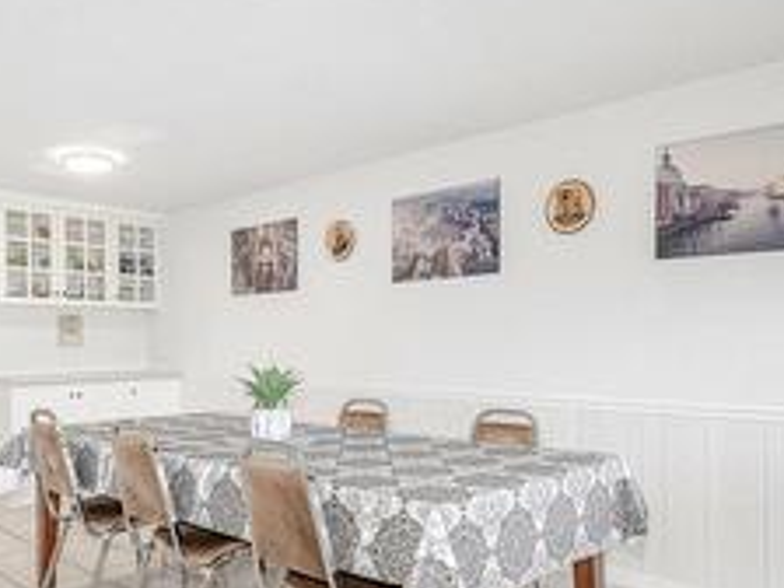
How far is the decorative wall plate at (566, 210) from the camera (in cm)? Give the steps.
Edge pixels: (570, 178), (570, 235)
Physical size ≈ 29.1 cm
Apparent size = 235 − 178 = 57 px
Focal length ≈ 720 px
Distance = focal length × physical size / apparent size = 720 × 29.1 / 57 = 367.6 cm
